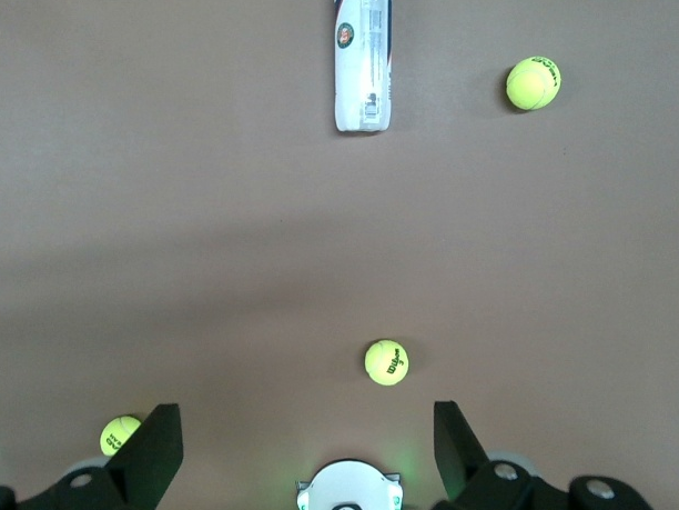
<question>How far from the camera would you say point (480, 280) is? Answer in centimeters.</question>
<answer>Around 68.3 centimeters.</answer>
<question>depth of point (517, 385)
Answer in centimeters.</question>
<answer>Around 73.1 centimeters.</answer>
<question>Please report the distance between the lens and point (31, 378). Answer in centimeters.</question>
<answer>Around 73.2 centimeters.</answer>
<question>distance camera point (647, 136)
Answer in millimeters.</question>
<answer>Around 624 millimeters.</answer>
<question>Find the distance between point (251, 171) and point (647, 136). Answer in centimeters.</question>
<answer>Around 58.5 centimeters.</answer>
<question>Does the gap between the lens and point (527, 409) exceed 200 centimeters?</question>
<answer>Nope.</answer>
